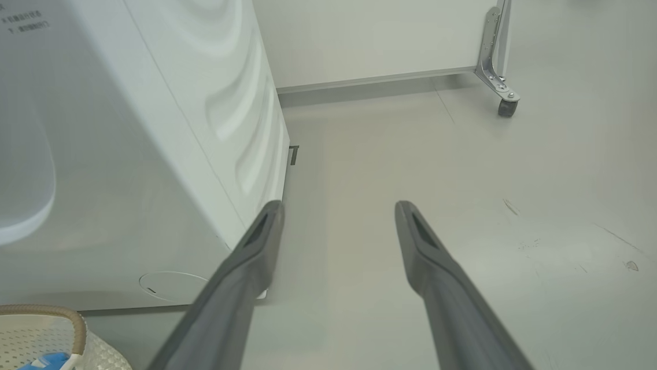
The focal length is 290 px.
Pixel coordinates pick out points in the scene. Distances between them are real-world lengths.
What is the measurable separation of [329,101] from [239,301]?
995 mm

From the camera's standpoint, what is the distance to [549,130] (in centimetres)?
70.5

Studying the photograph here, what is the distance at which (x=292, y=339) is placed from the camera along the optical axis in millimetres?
404

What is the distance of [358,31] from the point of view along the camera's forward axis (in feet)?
2.557

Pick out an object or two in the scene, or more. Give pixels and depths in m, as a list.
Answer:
- caster wheel (504, 106): 0.752 m
- basket (80, 334): 0.295 m
- washing machine (132, 119): 0.217 m

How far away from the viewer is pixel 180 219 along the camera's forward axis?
0.966 feet

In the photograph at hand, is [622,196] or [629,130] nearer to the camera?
[622,196]

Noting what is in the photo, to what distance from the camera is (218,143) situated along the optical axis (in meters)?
0.346

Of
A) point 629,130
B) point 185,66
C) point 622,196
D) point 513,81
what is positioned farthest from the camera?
point 513,81

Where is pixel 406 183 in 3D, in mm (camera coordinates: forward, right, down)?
(630, 170, -3)

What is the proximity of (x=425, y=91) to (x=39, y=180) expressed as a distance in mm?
962

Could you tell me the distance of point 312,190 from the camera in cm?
65.6

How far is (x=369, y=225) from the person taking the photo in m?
0.553

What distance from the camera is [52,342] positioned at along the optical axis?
376 mm

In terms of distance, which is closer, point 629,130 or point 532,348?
point 532,348

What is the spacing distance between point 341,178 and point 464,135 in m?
0.344

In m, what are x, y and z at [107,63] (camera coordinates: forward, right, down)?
(0.192, -0.150, -0.082)

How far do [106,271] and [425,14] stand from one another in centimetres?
87.1
